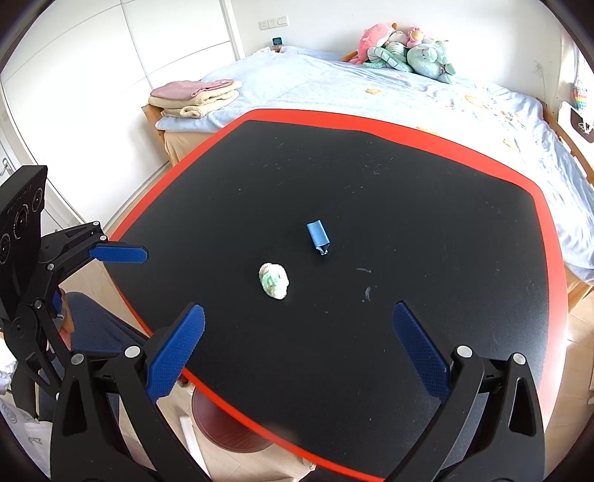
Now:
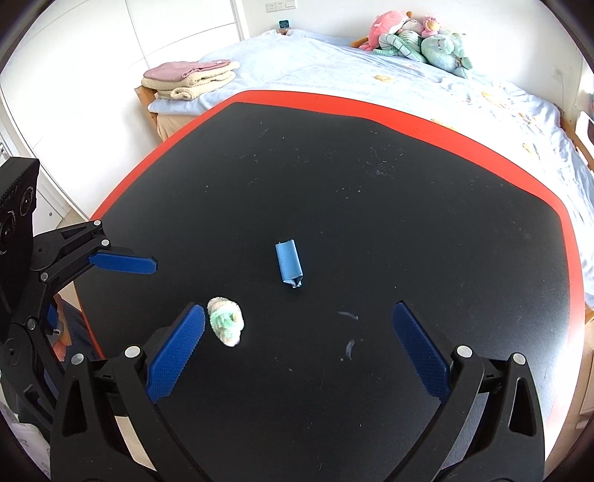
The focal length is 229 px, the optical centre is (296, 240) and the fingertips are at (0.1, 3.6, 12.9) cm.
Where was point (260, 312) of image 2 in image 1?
[299, 273]
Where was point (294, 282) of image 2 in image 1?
[322, 250]
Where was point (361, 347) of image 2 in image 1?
[375, 292]
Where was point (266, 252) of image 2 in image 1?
[299, 232]
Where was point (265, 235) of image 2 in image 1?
[296, 221]
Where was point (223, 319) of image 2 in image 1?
[273, 278]
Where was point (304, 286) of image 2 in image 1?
[329, 254]
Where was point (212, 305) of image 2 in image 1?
[264, 269]
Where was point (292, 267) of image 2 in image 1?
[321, 238]
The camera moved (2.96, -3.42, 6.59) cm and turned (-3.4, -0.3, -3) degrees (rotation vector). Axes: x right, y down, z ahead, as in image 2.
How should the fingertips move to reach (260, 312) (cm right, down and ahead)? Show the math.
Match in image 1: (299, 273)
Lens distortion: small
Without the rotation = (299, 273) rotated by (3.4, 0.3, 3) degrees = (299, 259)
Parallax in y = 259 - 312 = -53 px
Pixels from centre = 259 - 240 = 19 px
Depth = (focal length · move down - pixels from centre · move ahead) / parallax = (229 · (-3.42) - 19 · 6.59) / (-53) = (-783.18 - 125.21) / (-53) = -908.39 / (-53) = 17.1 cm
Right of the camera ≈ -2.8 cm
Down from the camera ≈ 5.7 cm
From the fingertips = (right, down, depth) - fingertips = (-2.8, 5.7, 17.1) - (0.1, 3.6, 12.9) = (-2.9, 2.1, 4.2) cm
Between the fingers? no
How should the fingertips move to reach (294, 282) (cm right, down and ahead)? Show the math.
Match in image 1: (322, 250)
Lens distortion: small
Without the rotation = (322, 250) rotated by (3.4, 0.3, 3) degrees = (323, 238)
Parallax in y = 238 - 282 = -44 px
Pixels from centre = 238 - 240 = -2 px
Depth = (focal length · move down - pixels from centre · move ahead) / parallax = (229 · (-3.42) - (-2) · 6.59) / (-44) = (-783.18 - (-13.18)) / (-44) = -770 / (-44) = 17.5 cm
Right of the camera = (x - centre x) · depth / focal length = (294 - 296) · 17.5 / 229 = -0.2 cm
Down from the camera = (y - centre y) · depth / focal length = (282 - 240) · 17.5 / 229 = 3.2 cm
From the fingertips = (right, down, depth) - fingertips = (-0.2, 3.2, 17.5) - (0.1, 3.6, 12.9) = (-0.3, -0.4, 4.6) cm
Between the fingers? no
